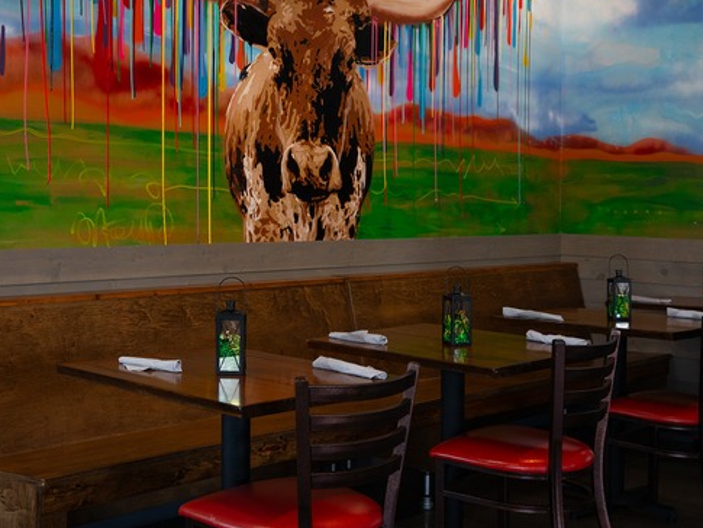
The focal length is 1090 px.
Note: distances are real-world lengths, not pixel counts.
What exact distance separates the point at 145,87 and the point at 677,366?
3.62m

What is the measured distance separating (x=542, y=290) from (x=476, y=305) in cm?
66

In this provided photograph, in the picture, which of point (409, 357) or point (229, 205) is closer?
point (409, 357)

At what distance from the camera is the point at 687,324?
4.83 metres

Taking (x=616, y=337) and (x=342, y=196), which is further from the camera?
(x=342, y=196)

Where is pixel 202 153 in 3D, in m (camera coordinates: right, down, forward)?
(-0.66, -0.49, 4.80)

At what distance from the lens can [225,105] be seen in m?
4.90

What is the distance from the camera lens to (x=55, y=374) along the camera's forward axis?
13.0 ft

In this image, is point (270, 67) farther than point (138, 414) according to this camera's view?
Yes

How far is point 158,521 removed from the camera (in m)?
4.40

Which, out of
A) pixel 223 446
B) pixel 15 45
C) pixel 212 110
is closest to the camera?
pixel 223 446

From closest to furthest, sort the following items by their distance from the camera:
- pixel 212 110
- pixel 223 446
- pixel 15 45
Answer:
1. pixel 223 446
2. pixel 15 45
3. pixel 212 110

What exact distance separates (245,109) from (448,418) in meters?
1.79

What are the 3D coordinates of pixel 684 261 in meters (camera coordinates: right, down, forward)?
(1.91, -0.01, 6.32)

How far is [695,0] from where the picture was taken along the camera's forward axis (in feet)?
20.6

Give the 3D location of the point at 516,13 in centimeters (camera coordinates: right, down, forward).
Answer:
(98, -149, 652)

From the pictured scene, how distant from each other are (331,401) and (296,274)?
7.57 feet

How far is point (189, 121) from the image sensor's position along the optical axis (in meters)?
4.73

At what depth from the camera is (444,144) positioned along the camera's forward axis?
6099 millimetres

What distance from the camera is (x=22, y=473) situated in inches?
138

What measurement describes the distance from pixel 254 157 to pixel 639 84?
8.74ft

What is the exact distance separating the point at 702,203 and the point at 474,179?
4.27 feet

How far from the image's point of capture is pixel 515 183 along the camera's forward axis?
660 centimetres
